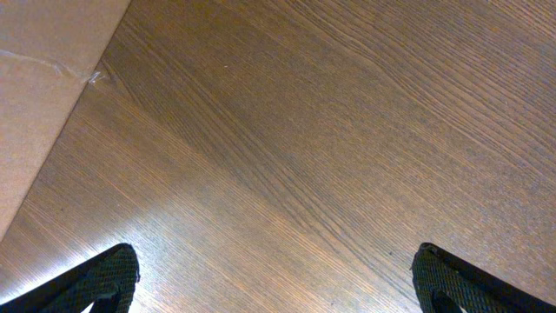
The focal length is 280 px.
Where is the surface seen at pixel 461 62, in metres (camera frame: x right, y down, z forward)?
(0.169, -0.088, 0.259)

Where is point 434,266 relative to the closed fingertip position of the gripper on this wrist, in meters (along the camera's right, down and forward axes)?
(0.047, -0.001, -0.012)

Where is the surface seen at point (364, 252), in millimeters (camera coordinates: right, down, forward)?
(86, 97, 287)

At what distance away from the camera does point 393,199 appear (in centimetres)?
27.9

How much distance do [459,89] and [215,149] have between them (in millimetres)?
248

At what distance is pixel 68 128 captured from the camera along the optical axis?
0.34 m

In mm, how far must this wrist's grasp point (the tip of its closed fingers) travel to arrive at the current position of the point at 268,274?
231

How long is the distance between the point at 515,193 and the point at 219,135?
294 millimetres

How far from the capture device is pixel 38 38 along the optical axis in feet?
0.92

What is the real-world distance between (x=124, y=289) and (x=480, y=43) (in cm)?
32.1

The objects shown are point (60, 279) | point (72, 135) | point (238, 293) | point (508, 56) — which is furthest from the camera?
point (72, 135)

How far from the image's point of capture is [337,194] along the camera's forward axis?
28.7 centimetres

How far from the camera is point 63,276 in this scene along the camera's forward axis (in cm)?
6.9

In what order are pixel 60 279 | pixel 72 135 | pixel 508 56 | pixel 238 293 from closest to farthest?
pixel 60 279 → pixel 508 56 → pixel 238 293 → pixel 72 135

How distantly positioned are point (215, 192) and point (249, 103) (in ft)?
0.34

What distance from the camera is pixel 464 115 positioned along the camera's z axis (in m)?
0.26

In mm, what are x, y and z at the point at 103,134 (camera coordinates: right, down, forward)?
(-207, -27, 329)

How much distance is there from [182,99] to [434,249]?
0.942 feet

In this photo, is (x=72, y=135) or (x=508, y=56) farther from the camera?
(x=72, y=135)

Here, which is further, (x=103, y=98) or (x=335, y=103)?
(x=103, y=98)

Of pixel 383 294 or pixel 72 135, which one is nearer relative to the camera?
pixel 383 294

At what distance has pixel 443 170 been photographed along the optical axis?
0.27 metres

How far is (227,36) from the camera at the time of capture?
0.29 metres

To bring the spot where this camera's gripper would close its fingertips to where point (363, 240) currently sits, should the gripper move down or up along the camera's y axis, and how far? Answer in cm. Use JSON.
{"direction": "down", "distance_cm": 5.1}

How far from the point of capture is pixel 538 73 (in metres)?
0.25

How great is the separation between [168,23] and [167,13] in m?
0.01

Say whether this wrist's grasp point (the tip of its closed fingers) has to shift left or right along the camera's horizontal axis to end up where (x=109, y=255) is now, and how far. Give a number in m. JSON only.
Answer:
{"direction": "left", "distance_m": 0.048}
